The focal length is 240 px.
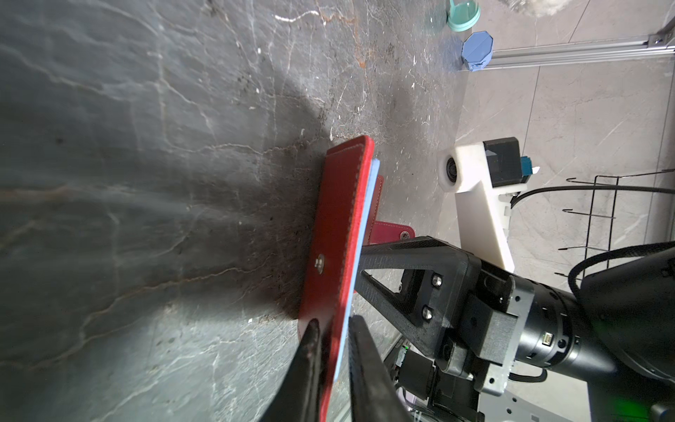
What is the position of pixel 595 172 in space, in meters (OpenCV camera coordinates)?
(0.655, -0.064, 0.597)

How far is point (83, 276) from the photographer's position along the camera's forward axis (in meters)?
0.065

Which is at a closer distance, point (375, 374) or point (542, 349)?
point (375, 374)

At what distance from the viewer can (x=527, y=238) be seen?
64.7 centimetres

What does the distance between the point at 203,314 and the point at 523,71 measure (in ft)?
3.094

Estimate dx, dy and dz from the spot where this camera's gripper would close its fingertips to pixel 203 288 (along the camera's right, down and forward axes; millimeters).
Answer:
(-54, -17, 2)

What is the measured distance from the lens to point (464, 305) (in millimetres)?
154

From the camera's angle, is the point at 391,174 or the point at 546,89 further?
the point at 546,89

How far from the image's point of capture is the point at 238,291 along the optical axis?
4.36 inches

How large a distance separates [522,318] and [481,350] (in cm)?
2.8

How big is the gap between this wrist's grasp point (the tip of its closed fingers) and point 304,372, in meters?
0.030

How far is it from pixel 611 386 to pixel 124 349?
286 mm

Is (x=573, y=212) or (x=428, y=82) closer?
(x=428, y=82)

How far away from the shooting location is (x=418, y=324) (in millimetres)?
156

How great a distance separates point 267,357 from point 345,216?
97 millimetres

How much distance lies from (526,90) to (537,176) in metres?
0.241

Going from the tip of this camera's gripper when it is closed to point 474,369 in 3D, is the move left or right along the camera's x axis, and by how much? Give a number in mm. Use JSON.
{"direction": "right", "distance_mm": 83}

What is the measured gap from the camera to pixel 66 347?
65 mm

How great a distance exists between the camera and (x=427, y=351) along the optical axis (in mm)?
153

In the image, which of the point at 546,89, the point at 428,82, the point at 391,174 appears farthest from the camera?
the point at 546,89

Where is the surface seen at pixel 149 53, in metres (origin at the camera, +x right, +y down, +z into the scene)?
(-0.055, -0.040, 0.069)

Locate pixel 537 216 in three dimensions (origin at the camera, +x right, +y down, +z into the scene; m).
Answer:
(0.546, 0.042, 0.644)

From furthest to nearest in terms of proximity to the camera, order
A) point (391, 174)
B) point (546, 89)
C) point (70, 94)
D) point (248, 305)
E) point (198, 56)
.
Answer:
point (546, 89)
point (391, 174)
point (248, 305)
point (198, 56)
point (70, 94)

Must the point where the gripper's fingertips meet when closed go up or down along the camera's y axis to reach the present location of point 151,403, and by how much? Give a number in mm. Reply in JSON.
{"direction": "down", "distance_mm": 19}

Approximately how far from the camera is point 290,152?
124 mm

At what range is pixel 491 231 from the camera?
6.41 inches

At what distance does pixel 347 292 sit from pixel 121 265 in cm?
7.5
